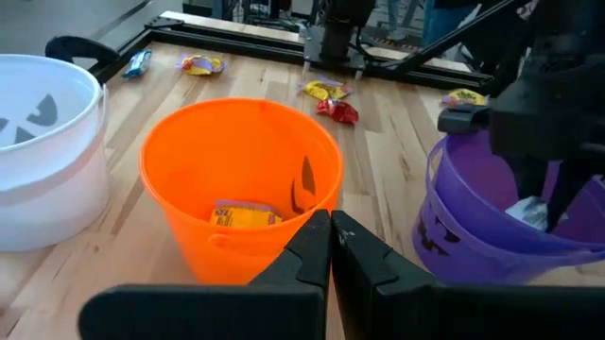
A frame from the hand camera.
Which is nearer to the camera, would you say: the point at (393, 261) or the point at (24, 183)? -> The point at (393, 261)
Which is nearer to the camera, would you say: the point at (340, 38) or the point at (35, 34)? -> The point at (340, 38)
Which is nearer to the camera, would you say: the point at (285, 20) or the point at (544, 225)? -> The point at (544, 225)
